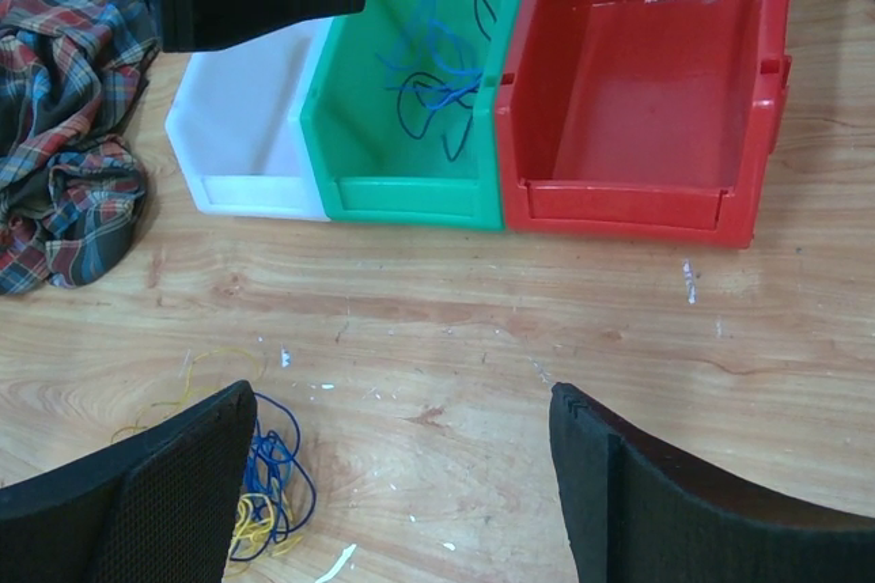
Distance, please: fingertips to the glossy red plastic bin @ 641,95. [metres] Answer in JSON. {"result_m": 0.274}
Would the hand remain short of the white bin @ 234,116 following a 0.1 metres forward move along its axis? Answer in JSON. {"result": true}
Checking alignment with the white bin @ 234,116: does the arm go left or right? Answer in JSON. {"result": "left"}
